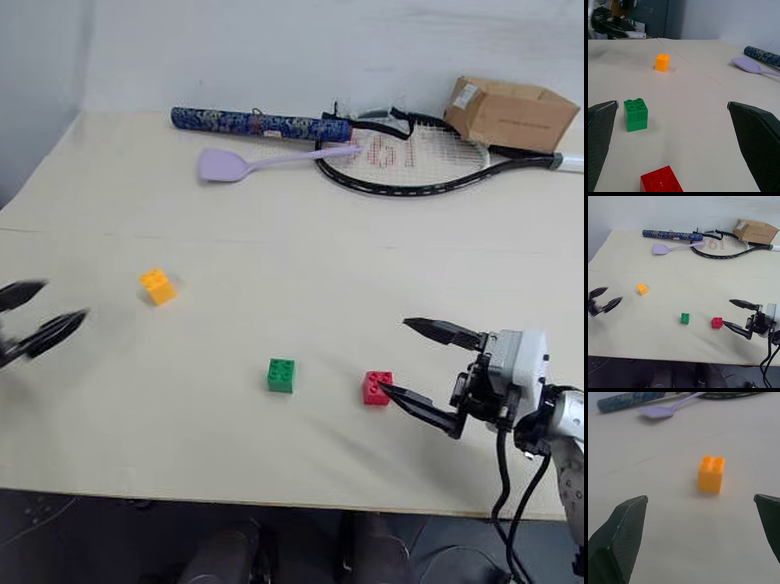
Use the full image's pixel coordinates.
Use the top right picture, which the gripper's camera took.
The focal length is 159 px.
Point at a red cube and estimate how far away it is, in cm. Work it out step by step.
Pixel: (660, 180)
Endpoints: (640, 178), (676, 178)
Size in the image = 676 - 640 = 36 px
True size ~ 3.3 cm
Distance = focal length * true size / size in the image = 159 * 3.3 / 36 = 14.6 cm
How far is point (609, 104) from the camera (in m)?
0.089
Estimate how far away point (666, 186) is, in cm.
13.7
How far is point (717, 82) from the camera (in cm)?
41.5
